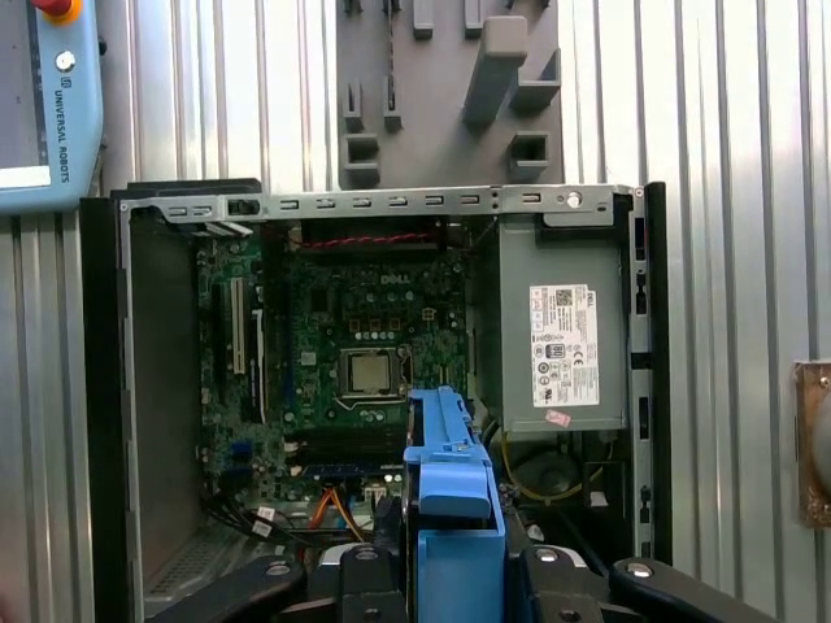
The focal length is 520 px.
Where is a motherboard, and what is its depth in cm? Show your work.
Location: (318, 338)
Endpoints: (201, 367), (467, 361)
Span in pixels = √((467 − 201)² + (367 − 361)²) = 266 px
True span ≈ 24.2 cm
Distance from the camera = focal length × true span ÷ span in pixels = 520 × 24.2 ÷ 266 = 47.3 cm
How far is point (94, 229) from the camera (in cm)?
31.0
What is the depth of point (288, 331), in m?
0.457
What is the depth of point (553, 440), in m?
0.479
